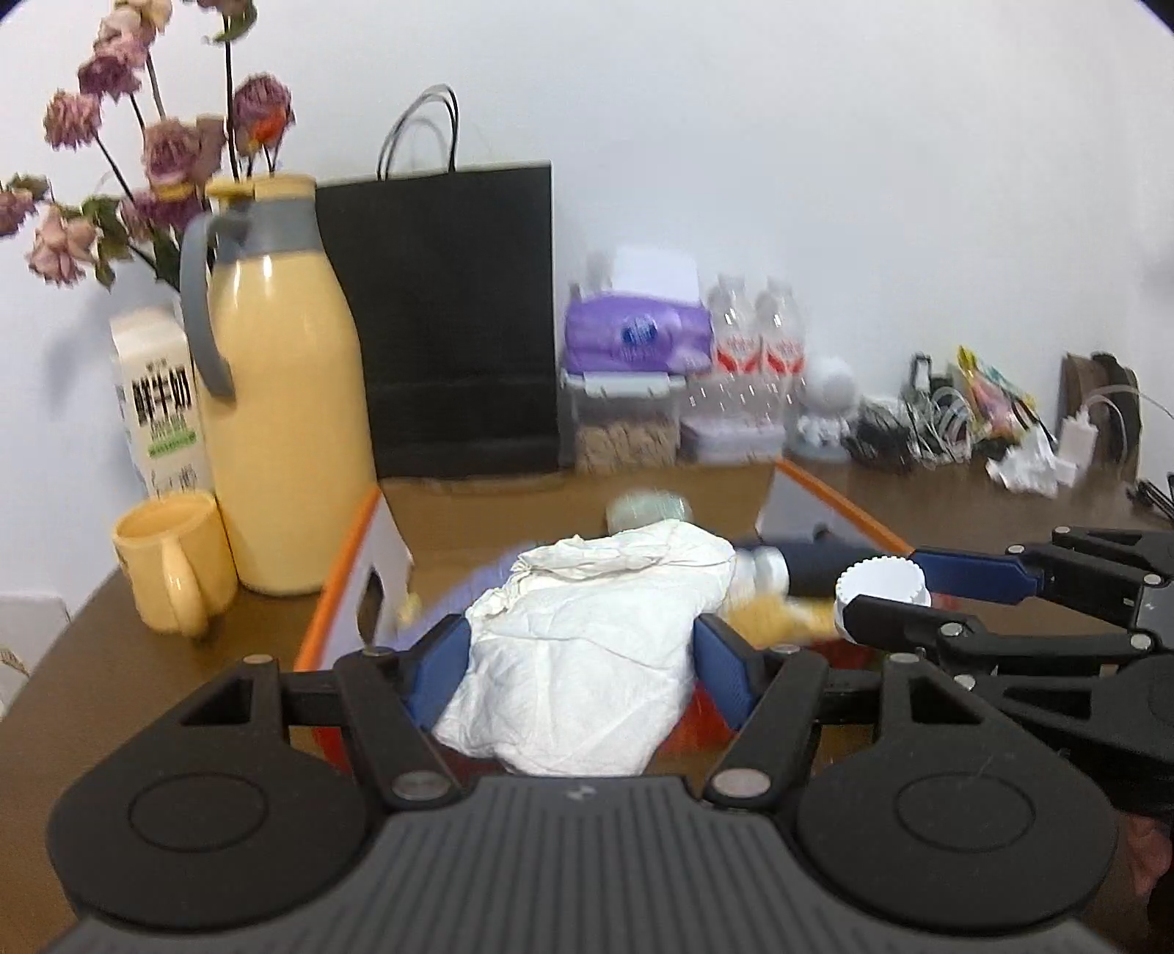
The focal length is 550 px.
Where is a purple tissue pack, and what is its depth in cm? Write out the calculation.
Position in the image: (613, 332)
Edges: (565, 334), (712, 335)
Span in pixels = sqrt((712 - 565)^2 + (335 - 334)^2) = 147 px
Actual span ≈ 13.6 cm
Depth = focal length * actual span / span in pixels = 550 * 13.6 / 147 = 50.9 cm
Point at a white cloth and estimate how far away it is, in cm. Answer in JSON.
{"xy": [577, 680], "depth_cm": 13.5}
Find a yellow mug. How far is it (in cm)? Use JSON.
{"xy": [173, 544], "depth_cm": 30.0}
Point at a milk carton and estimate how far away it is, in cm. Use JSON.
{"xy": [152, 359], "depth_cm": 36.9}
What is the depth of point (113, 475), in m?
0.538
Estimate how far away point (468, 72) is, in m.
0.477
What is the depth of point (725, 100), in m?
0.537
